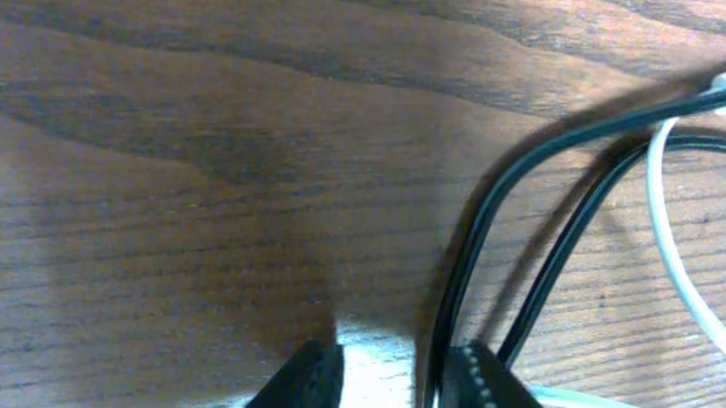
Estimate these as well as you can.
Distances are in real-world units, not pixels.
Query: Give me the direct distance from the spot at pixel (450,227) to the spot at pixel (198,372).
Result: 61 millimeters
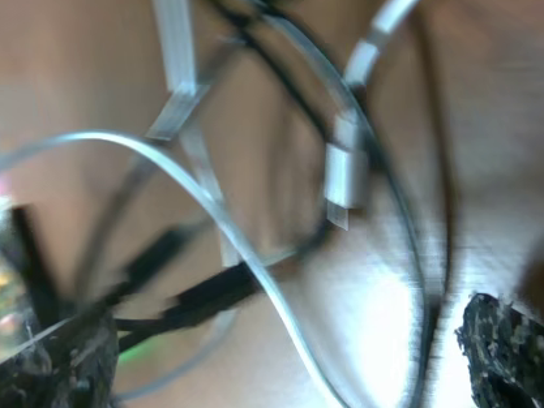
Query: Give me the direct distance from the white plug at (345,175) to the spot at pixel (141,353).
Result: 217 millimeters
